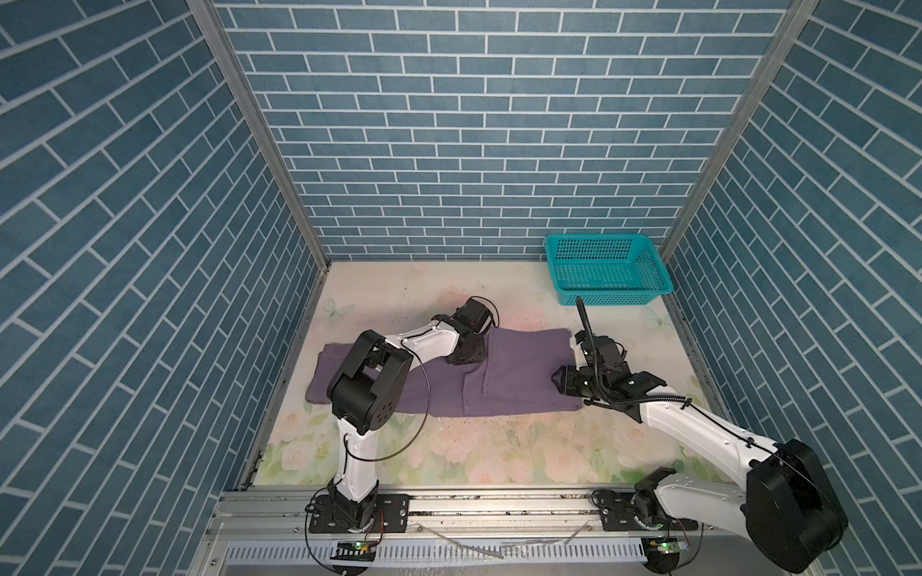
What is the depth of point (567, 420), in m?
0.888
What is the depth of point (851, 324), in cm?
63.2
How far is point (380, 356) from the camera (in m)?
0.567
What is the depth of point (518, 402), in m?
0.892
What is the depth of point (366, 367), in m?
0.578
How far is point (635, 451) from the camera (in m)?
0.844
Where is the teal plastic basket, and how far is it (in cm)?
(617, 269), 122.5 cm
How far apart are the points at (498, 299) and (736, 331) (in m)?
0.646
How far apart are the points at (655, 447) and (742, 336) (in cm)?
35.9
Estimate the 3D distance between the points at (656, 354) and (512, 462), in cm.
52.5
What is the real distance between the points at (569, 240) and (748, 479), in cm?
86.3
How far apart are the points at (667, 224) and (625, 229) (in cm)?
13.0
